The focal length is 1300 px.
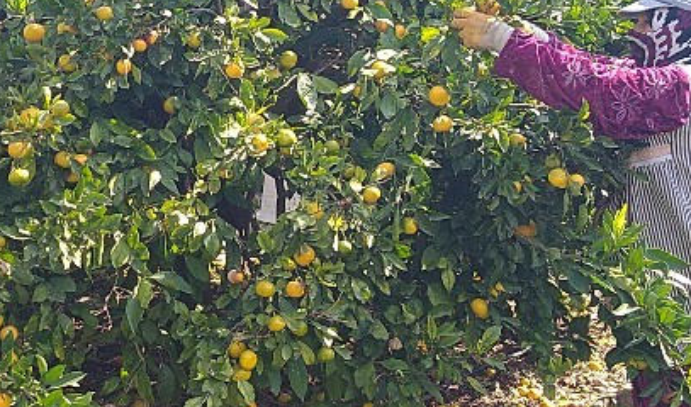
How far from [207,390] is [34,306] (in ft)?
1.65

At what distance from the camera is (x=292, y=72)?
11.7 ft

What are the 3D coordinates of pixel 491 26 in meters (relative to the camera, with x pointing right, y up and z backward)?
(0.36, 0.45, -3.33)

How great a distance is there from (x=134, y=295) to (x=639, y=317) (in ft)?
4.34

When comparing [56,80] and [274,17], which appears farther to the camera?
[274,17]

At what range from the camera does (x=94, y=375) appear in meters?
3.74

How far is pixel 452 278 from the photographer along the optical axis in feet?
11.6

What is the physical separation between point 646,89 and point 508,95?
0.37 metres

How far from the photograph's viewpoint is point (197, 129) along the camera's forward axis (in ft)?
10.8

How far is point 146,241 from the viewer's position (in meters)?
3.29

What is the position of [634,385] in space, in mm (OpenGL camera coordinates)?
(809, -516, -3802)

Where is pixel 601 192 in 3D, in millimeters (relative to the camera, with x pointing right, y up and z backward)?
(735, 32, -3877)

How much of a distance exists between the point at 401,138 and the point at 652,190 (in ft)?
2.55

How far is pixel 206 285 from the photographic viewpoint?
11.5ft

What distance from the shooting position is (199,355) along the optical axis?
3199 millimetres

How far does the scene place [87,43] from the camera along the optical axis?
3.22 meters

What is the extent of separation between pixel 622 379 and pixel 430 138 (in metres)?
2.22

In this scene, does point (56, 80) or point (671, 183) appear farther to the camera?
point (671, 183)

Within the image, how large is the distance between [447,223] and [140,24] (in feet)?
3.39

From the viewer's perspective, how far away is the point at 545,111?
357 centimetres
